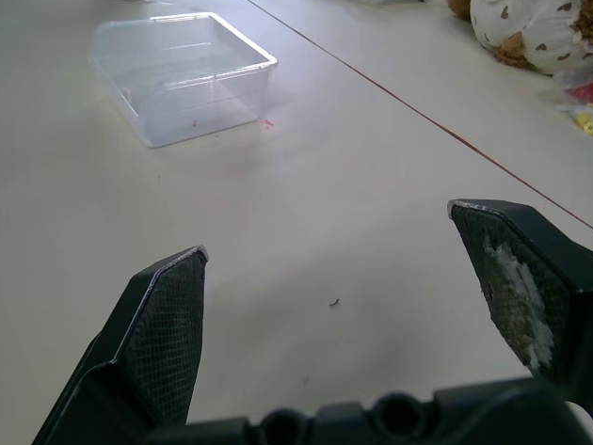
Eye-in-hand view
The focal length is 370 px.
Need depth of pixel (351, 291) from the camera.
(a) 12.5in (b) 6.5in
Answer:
(b) 6.5in
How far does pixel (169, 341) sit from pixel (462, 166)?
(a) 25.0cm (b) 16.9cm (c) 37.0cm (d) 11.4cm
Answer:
(a) 25.0cm
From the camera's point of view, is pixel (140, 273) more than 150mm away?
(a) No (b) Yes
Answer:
(a) No
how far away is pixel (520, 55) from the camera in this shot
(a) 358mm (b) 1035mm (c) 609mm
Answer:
(a) 358mm
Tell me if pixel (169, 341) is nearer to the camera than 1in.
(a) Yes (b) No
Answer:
(b) No
